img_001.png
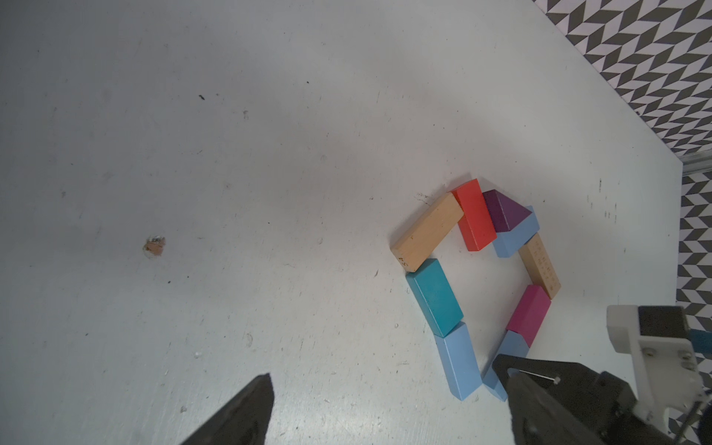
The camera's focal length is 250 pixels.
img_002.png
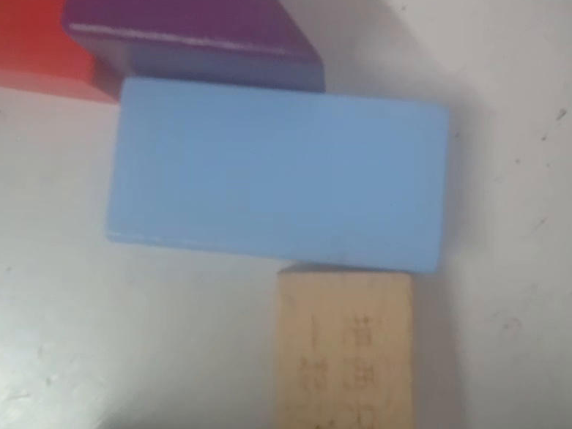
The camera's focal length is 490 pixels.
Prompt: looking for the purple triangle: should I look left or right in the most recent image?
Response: left

